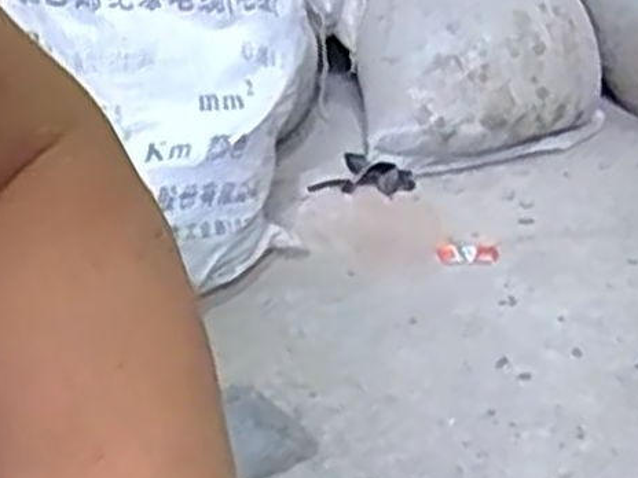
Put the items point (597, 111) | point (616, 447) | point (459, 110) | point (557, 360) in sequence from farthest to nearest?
point (597, 111) → point (459, 110) → point (557, 360) → point (616, 447)

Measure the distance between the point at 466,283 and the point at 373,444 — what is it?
0.873 feet

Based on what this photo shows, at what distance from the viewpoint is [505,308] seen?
988 mm

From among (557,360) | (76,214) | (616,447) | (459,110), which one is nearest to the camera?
(76,214)

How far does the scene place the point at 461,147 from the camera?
125.0 centimetres

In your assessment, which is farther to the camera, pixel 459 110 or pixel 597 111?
pixel 597 111

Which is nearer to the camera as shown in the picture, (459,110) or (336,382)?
(336,382)

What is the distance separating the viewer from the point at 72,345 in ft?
1.045

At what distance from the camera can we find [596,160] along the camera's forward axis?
4.183ft

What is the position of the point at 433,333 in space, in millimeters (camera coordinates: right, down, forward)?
(101, 83, 960)

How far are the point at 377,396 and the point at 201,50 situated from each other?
1.085 ft

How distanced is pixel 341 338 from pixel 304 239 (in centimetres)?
16.2

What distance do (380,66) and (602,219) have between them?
0.329m

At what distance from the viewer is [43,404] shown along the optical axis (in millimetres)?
313

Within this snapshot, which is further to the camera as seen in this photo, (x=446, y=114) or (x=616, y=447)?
(x=446, y=114)

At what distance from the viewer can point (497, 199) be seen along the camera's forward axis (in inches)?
46.98

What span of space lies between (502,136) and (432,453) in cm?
54.3

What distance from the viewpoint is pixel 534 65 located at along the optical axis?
1.224 meters

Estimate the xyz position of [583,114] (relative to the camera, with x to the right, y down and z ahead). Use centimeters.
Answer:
(32.2, -15.2, 131.2)

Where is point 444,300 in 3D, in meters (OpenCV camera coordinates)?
(0.117, 0.057, 1.013)

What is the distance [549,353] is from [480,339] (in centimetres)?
6.2

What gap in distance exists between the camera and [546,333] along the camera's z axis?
94.8 cm

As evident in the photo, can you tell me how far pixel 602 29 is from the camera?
1.301 metres
